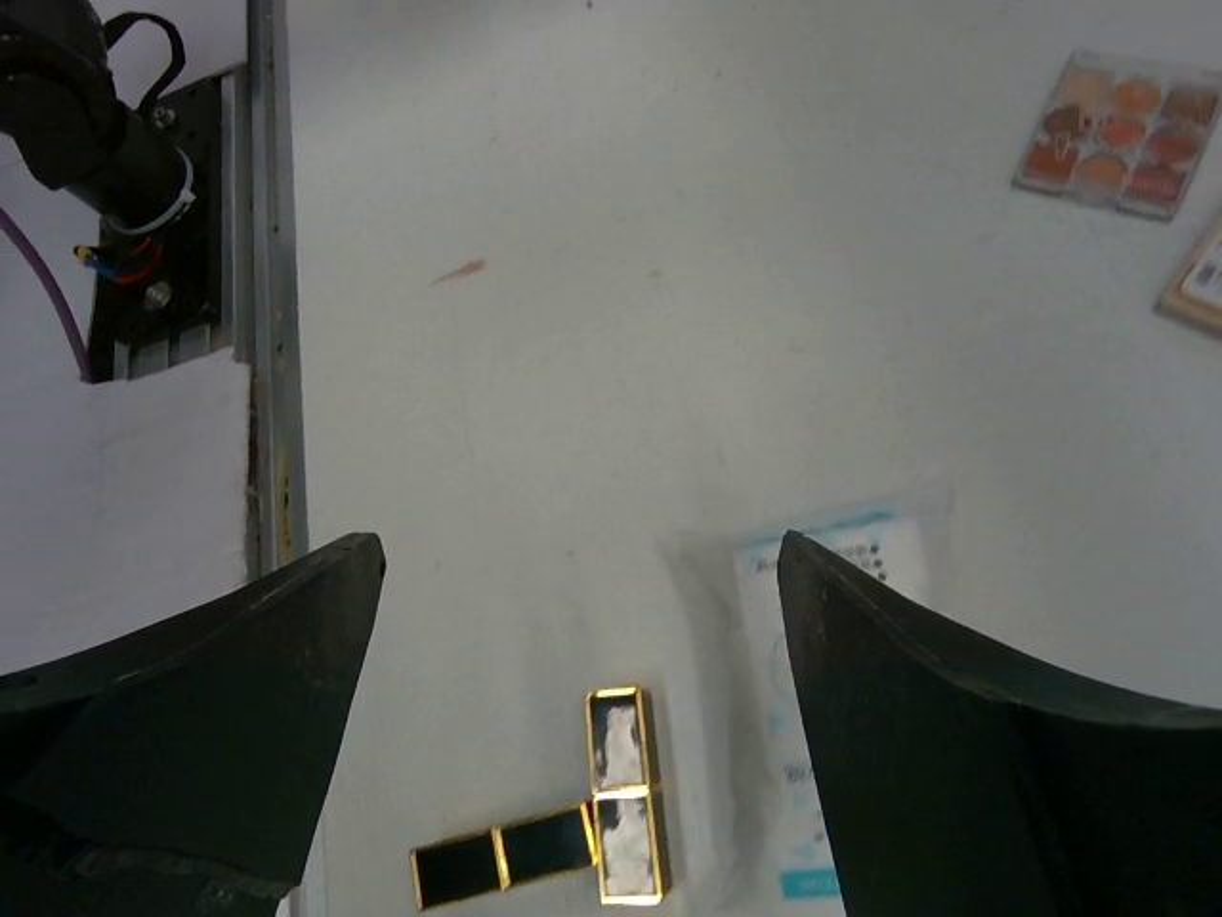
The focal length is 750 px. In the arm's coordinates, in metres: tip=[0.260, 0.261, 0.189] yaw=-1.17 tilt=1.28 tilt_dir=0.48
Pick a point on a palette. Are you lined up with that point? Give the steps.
Palette: pixel (1117, 151)
Where the gripper would land, going straight down: (696, 665)
Error right in the picture ~ 0.195 m
Error up in the picture ~ 0.214 m
Picture right, in the arm's axes = (cos(yaw), sin(yaw)) = (cos(-1.17), sin(-1.17)) = (0.390, -0.921)
Picture up, in the arm's axes = (-sin(yaw), cos(yaw)) = (0.921, 0.390)
Move = error right * picture right + error up * picture up = 0.195 * (0.390, -0.921) + 0.214 * (0.921, 0.390) = (0.273, -0.096) m
New position = tip + move = (0.260, 0.261) + (0.273, -0.096) = (0.533, 0.165) m
Length of the move = sqrt(0.273**2 + (-0.096)**2) = 0.289 m
Lined up (within 0.02 m)? 0.289 >= 0.02, so no
